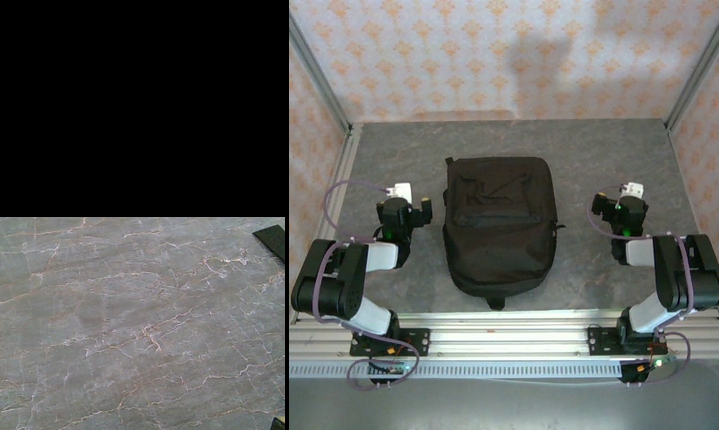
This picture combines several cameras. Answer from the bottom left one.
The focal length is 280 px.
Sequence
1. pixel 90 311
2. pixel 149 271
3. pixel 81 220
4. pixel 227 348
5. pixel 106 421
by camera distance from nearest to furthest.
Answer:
pixel 106 421 < pixel 227 348 < pixel 90 311 < pixel 149 271 < pixel 81 220

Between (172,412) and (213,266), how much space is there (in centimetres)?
13.2

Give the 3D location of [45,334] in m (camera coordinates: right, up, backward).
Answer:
(-0.071, -0.008, -0.201)

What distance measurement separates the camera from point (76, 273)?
241 mm

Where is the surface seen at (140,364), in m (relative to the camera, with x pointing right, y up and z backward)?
(-0.002, -0.027, -0.183)

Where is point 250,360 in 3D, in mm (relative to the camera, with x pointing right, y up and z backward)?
(69, -24, -182)

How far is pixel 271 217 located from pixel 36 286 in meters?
0.23

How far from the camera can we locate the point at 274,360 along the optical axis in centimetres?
18.1

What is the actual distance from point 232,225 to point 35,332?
0.20 meters

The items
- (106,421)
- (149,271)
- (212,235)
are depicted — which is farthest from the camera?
(212,235)

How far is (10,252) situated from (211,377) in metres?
0.22

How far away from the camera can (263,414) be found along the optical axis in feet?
0.53

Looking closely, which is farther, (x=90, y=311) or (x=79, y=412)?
(x=90, y=311)

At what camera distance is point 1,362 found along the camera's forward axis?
188 millimetres

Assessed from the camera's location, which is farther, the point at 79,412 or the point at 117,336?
the point at 117,336

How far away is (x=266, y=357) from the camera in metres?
0.18

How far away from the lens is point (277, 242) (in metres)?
0.25

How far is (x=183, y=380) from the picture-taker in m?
0.17

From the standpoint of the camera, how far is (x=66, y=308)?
0.708ft

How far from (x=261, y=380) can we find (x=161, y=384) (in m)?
0.06

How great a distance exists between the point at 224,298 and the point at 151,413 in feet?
0.35

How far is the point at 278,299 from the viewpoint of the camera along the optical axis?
0.697ft
